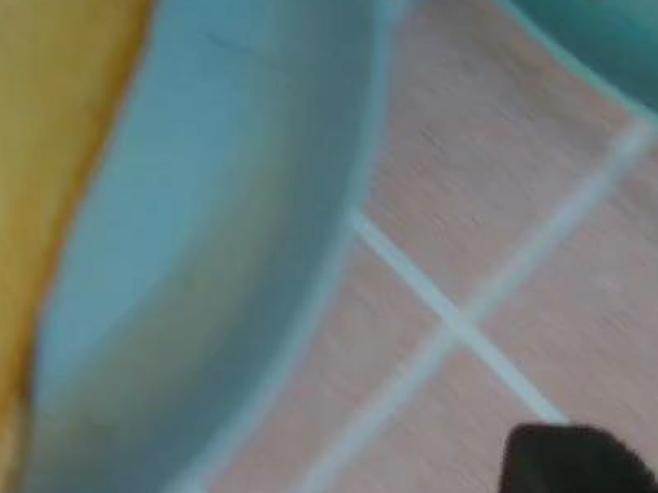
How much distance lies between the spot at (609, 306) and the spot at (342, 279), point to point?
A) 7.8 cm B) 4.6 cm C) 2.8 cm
B

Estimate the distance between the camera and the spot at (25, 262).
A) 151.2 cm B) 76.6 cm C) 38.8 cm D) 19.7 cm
D

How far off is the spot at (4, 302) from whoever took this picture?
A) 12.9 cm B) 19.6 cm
B

